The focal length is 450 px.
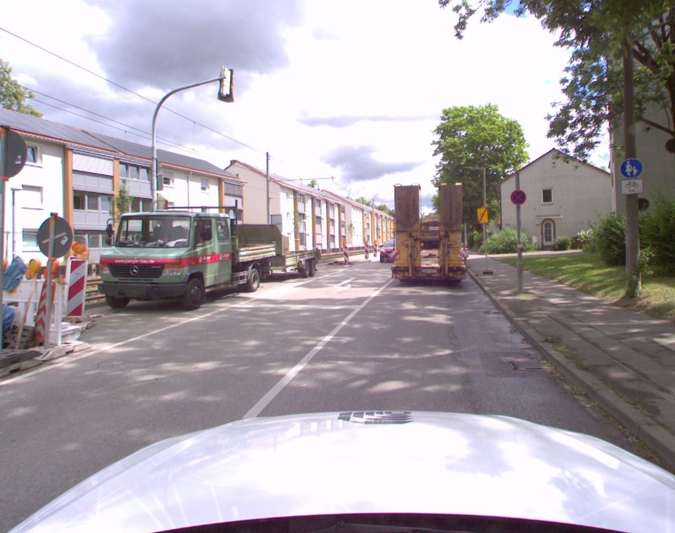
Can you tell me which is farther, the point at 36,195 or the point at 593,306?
the point at 36,195

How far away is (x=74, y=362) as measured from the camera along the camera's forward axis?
6.28 m

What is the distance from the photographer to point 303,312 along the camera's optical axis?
10046mm

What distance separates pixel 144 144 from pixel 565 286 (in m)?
13.2

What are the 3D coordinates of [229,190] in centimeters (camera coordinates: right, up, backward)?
(-1076, 769, -4605)

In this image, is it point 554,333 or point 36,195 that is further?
point 36,195

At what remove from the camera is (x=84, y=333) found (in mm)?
8213

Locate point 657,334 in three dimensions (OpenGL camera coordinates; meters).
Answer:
(4.48, -0.94, -6.00)

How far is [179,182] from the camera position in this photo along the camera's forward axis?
40166 millimetres

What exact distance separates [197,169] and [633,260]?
122ft

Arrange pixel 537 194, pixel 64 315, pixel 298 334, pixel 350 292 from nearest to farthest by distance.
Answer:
pixel 298 334
pixel 64 315
pixel 350 292
pixel 537 194

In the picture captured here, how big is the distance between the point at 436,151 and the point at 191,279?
4979 centimetres

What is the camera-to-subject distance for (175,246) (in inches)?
423

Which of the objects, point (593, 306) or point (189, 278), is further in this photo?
point (189, 278)

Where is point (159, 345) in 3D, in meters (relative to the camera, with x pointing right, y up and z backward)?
(-2.68, -1.17, -7.12)

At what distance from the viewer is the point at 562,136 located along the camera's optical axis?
21836 mm

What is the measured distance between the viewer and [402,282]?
16.6m

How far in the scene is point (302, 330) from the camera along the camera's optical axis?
8044mm

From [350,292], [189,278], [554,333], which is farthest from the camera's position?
[350,292]

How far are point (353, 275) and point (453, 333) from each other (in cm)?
1271

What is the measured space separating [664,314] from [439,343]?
4021 millimetres

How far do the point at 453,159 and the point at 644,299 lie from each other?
4527cm

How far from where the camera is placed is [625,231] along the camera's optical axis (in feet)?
44.6
